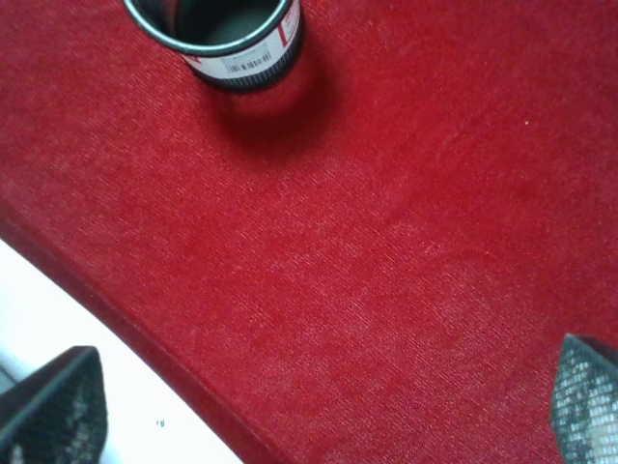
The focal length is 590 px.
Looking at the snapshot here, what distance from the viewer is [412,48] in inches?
14.69

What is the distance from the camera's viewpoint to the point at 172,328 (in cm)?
38.3

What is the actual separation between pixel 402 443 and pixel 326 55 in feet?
0.827

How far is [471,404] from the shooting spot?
1.240 feet

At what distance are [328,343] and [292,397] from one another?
42 mm

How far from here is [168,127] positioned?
1.248 ft

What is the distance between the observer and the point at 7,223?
383 millimetres

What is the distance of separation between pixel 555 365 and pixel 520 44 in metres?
0.202

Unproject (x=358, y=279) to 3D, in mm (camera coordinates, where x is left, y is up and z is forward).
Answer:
(-31, -31, 379)

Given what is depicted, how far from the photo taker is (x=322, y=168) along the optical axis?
1.240 feet

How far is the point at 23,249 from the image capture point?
0.383 meters

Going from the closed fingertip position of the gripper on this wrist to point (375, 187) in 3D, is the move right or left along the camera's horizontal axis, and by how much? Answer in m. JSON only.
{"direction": "right", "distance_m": 0.039}

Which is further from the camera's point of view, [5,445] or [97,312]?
[97,312]

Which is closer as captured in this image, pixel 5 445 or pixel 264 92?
pixel 5 445

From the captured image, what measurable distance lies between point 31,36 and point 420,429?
35.5cm

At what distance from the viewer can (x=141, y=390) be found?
383 millimetres

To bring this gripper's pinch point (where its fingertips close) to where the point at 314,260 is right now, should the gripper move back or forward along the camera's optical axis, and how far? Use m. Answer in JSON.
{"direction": "forward", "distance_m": 0.260}

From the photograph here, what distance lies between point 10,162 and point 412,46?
0.882 ft

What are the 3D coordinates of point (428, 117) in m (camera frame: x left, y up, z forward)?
(-0.074, 0.073, 0.374)

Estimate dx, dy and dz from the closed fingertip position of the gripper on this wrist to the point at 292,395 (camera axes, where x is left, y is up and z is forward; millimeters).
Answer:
(15, -76, 262)

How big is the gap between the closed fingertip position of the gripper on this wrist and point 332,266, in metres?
0.260

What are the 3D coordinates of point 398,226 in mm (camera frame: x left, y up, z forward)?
(-56, 4, 377)

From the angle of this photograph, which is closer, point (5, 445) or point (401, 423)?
point (5, 445)

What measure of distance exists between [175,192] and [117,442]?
16.5 cm

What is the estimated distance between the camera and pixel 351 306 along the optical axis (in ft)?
1.246
